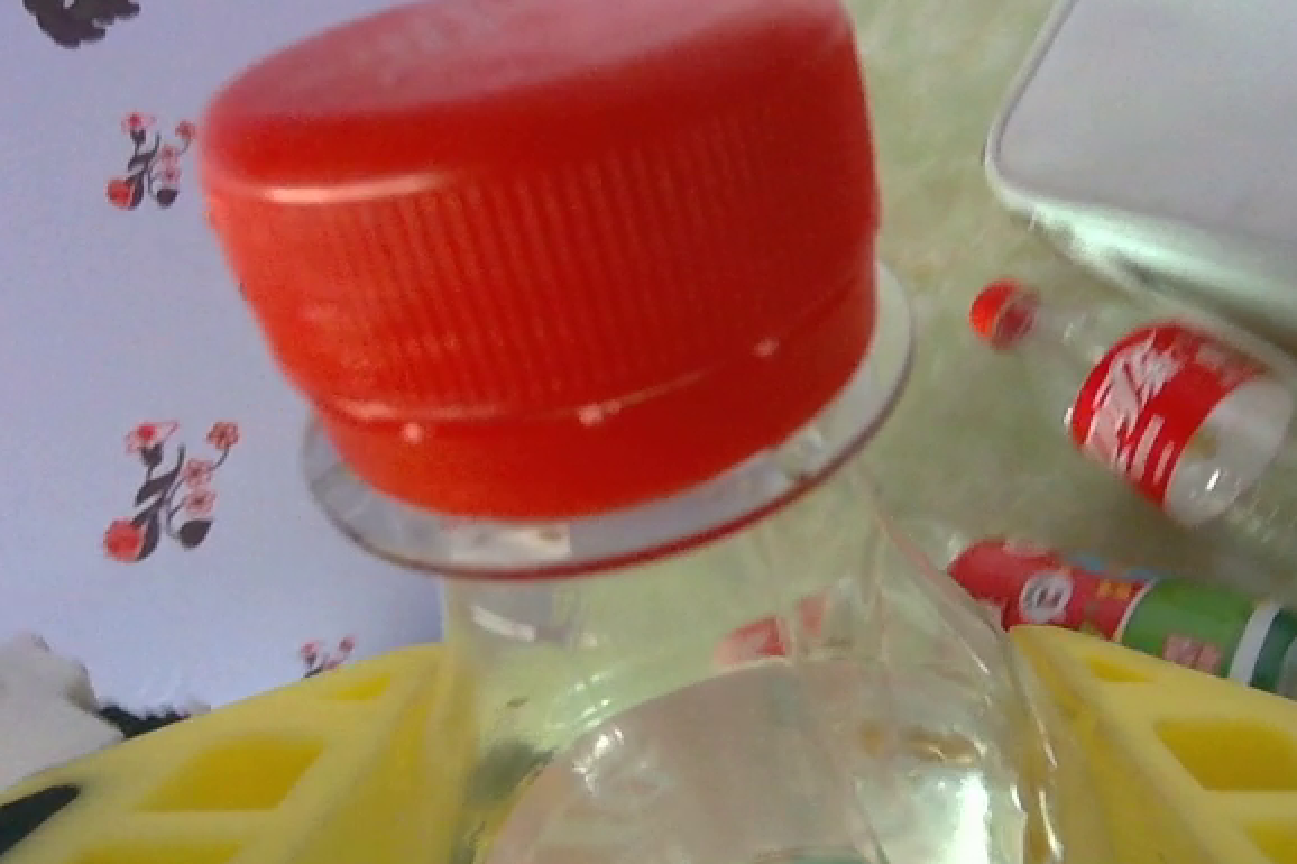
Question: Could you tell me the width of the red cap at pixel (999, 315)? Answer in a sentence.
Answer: The real width of the red cap at pixel (999, 315) is roughly 3.0 cm.

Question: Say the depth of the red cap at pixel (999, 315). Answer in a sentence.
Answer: From where the picture was taken, the red cap at pixel (999, 315) is about 38.9 cm away.

